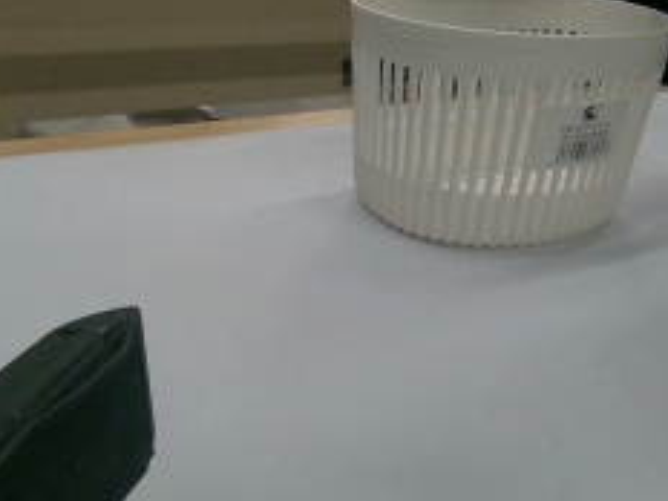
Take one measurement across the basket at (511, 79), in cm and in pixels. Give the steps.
Physical size ≈ 13.8 cm
Edges: (355, 97), (652, 97)
Size in the image = 652 - 355 = 297 px
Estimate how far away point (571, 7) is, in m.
0.355
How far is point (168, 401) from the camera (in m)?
0.208
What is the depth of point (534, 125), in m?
0.267
